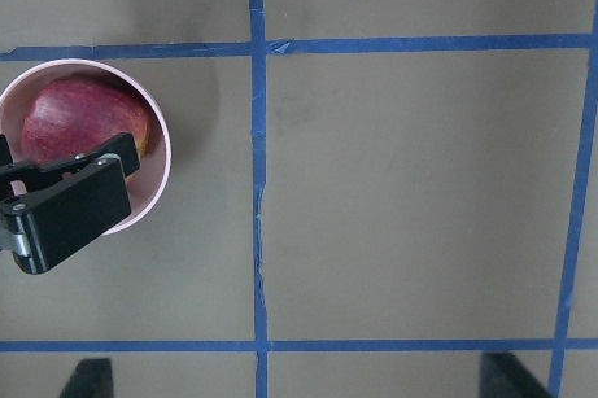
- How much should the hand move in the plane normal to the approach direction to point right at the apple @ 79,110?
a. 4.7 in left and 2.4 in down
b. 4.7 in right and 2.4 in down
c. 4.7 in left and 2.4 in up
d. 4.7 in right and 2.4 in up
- c. 4.7 in left and 2.4 in up
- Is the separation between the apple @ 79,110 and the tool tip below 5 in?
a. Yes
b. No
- b. No
